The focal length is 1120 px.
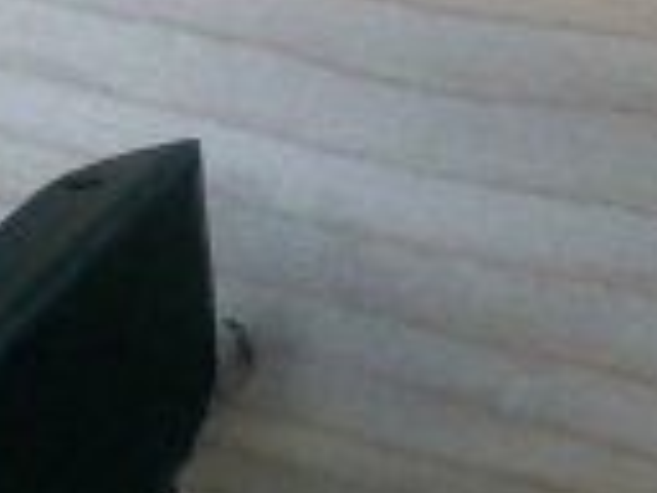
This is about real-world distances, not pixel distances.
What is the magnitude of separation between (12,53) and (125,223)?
5.3 centimetres

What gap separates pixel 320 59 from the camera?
0.395 ft

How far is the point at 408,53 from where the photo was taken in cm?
11.9

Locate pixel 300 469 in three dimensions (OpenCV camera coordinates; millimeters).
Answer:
(-2, 20, 103)

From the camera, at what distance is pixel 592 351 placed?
102mm

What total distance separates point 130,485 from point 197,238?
0.020 m

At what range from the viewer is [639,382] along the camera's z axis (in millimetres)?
100

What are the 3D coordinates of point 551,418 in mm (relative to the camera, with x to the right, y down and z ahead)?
(20, 16, 101)

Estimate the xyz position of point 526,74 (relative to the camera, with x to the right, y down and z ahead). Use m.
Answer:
(0.021, -0.018, 0.115)

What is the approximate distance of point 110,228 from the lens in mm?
81

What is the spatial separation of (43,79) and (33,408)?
0.203ft

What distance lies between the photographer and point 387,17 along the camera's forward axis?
0.121 metres

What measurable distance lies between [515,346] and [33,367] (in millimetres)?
48

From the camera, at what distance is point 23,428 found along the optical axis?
0.071 meters

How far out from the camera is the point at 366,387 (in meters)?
0.105

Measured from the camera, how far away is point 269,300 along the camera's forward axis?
11.0 cm
